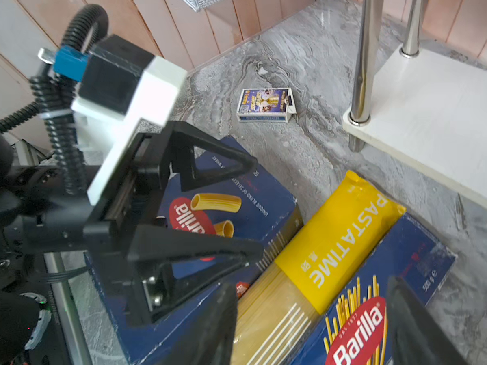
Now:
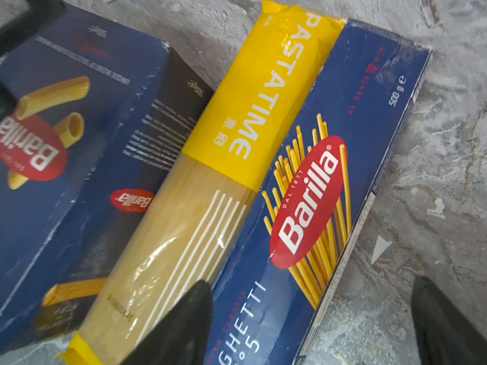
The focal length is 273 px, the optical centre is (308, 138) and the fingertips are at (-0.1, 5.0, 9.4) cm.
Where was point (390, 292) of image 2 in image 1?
out of view
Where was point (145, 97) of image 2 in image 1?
[275, 229]
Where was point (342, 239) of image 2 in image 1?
out of view
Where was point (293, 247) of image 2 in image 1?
out of view
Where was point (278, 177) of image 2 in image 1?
[339, 311]
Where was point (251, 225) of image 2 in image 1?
[313, 340]
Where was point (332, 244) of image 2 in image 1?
out of view
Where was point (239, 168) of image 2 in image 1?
[313, 293]
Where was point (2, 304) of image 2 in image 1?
[162, 338]
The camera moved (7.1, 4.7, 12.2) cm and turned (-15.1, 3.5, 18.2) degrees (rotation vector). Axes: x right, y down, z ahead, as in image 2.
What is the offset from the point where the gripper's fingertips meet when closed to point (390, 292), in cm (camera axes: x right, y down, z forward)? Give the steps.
In image 1: out of view, so can't triangulate
Depth ≈ 18.2 cm
Right of the camera ≈ 5.6 cm
Down from the camera ≈ 9.7 cm
From the fingertips = (right, down, depth) − fingertips = (5.6, 9.7, 18.2) − (-0.1, 5.0, 9.4) = (5.7, 4.7, 8.8) cm
Between the fingers? no
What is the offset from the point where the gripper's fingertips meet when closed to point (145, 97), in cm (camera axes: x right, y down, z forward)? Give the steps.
In image 1: (275, 229)
Lens distortion: small
With the camera's turn undone = (275, 229) rotated by (15.1, -3.5, -18.2) degrees = (278, 163)
Disparity in x = 278 − 145 = 133 px
Pixels from centre = 278 − 308 = -30 px
Depth = (focal length × move right − pixels from centre × move ahead) / disparity = (273 × 7.1 − (-30) × 12.2) / 133 = (1938.3 − (-366)) / 133 = 2304.3 / 133 = 17.3 cm
Right of the camera = (x − centre x) × depth / focal length = (145 − 308) × 17.3 / 273 = -10.3 cm
Down from the camera = (y − centre y) × depth / focal length = (97 − 138) × 17.3 / 273 = -2.6 cm
From the fingertips = (right, down, depth) − fingertips = (-10.3, -2.6, 17.3) − (-0.1, 5.0, 9.4) = (-10.2, -7.6, 7.9) cm
Between the fingers? no
